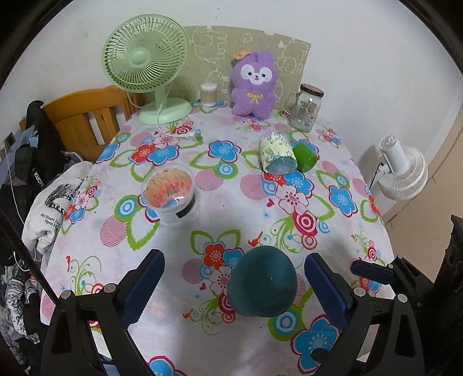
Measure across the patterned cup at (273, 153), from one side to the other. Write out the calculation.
Physical size ≈ 6.6 cm
Opposite edges: (259, 156), (293, 151)
Size in pixels = √((293 − 259)² + (156 − 151)²) = 34 px
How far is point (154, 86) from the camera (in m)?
0.342
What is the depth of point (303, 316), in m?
0.199
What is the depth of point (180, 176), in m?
0.256
